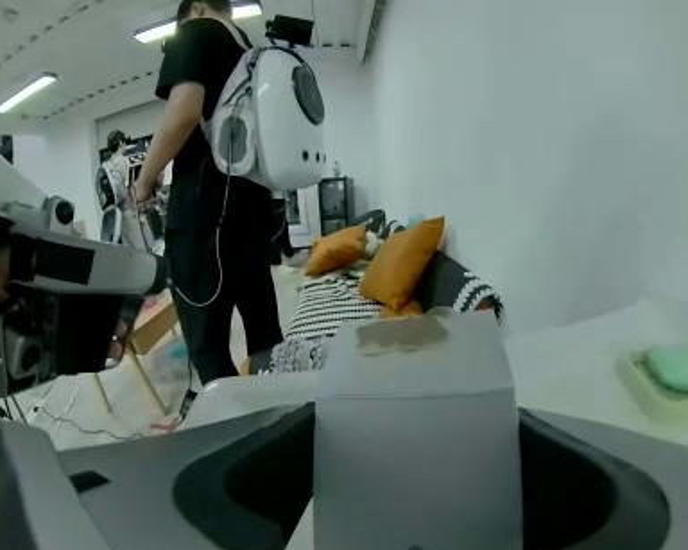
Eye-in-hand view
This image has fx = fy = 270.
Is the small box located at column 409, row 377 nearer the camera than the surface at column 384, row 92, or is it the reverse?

The small box located at column 409, row 377.

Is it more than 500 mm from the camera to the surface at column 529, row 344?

No.

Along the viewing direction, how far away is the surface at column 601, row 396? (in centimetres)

14.6 cm.

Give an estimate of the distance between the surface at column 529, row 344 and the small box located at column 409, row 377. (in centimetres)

18.8 cm.

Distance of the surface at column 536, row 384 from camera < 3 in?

No.

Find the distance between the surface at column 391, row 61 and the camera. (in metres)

1.735 m.

